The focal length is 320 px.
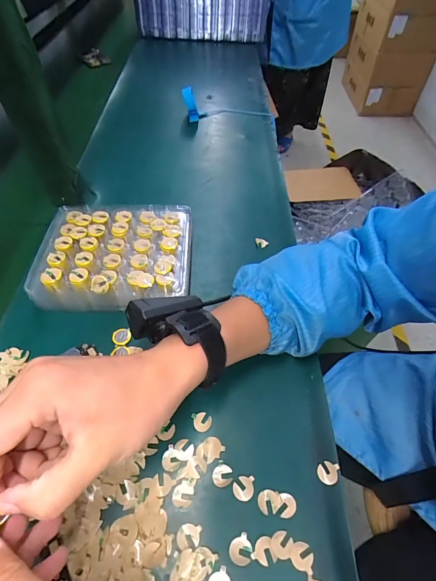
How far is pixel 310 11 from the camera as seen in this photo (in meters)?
1.276

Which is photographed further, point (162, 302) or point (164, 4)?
point (164, 4)

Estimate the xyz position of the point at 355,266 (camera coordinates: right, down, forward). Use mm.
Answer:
(139, -24, 325)

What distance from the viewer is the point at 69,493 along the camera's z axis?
18.1cm

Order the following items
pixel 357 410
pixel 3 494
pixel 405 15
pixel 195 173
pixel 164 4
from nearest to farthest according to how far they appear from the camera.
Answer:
1. pixel 3 494
2. pixel 357 410
3. pixel 195 173
4. pixel 164 4
5. pixel 405 15

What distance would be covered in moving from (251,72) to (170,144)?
1.373ft

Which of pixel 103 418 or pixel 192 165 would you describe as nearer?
pixel 103 418

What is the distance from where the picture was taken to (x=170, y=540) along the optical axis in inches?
9.87

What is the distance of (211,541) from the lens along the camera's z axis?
25.2 cm

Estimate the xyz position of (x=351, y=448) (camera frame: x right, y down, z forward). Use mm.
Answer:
(197, 234, 476)

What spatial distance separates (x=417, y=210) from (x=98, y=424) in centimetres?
30.6

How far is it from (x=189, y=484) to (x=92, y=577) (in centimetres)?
9.0

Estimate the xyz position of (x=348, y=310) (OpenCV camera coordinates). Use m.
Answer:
(0.135, 0.020, 0.332)

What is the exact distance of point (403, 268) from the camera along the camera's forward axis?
29.2cm

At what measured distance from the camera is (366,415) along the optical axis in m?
0.477

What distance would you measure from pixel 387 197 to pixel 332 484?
0.539m

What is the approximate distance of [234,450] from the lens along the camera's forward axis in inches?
11.49

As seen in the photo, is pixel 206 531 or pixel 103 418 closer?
pixel 103 418

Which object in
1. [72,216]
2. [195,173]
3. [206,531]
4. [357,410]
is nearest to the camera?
[206,531]

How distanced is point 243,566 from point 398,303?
262 millimetres

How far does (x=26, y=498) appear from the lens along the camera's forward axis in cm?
17.5

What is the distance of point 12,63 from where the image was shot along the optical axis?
320 millimetres

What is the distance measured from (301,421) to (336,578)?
0.114 meters
